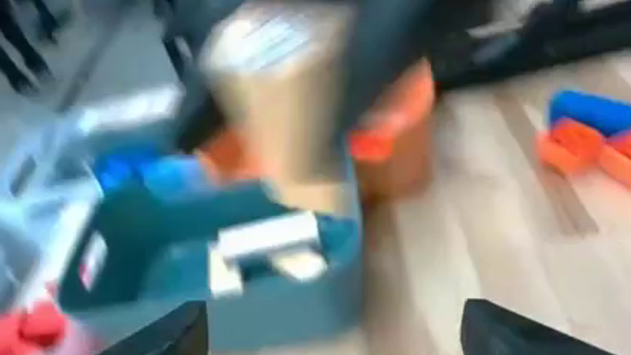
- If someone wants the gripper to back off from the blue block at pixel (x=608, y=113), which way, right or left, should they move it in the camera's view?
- Left
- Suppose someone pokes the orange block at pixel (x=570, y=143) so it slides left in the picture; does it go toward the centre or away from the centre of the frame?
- Toward the centre
